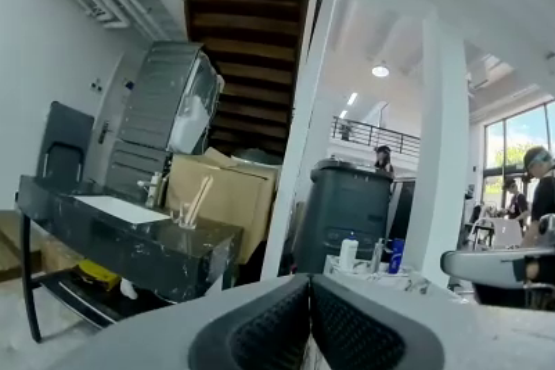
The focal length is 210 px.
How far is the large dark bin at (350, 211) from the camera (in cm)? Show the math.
Actual size ≈ 56.1 cm
Edge pixels: (305, 213), (385, 233)
Size in pixels = sqrt((385 - 305)^2 + (233 - 213)^2) = 82 px
Depth = focal length * actual size / size in pixels = 210 * 56.1 / 82 = 143.7 cm
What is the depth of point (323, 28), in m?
1.356
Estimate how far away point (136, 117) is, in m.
1.248
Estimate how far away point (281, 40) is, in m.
1.958
